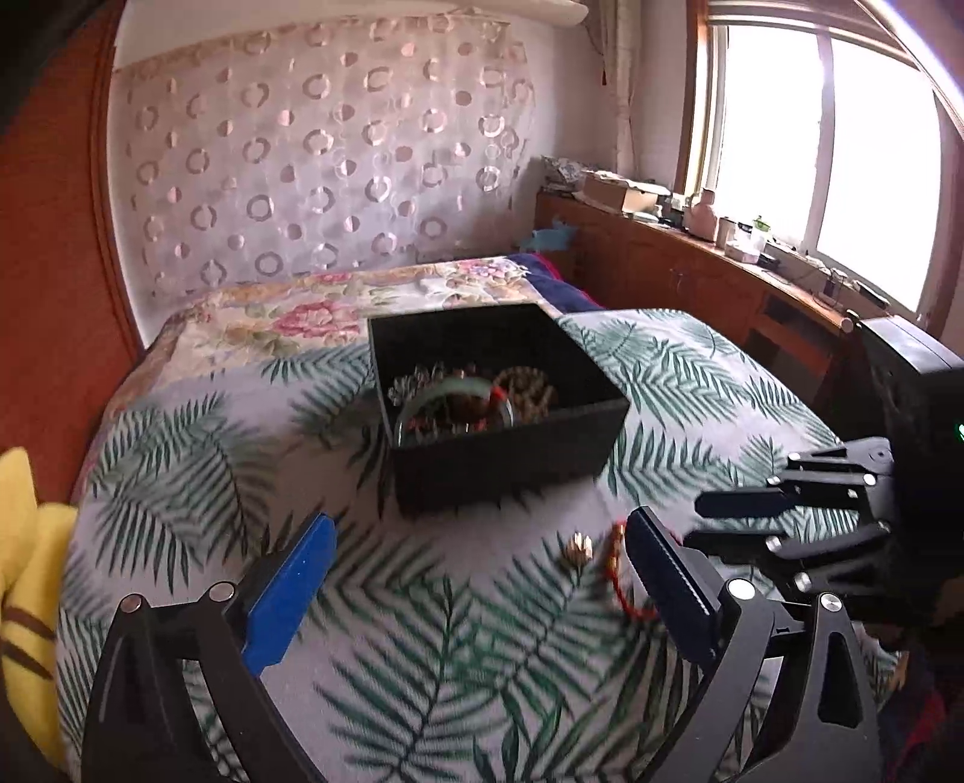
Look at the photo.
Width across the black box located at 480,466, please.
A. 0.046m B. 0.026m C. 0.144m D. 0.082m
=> C
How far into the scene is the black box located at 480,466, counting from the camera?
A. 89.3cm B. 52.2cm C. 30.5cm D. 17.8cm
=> D
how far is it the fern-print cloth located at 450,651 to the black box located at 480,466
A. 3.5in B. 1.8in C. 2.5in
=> A
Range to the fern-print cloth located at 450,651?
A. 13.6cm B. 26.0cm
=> A
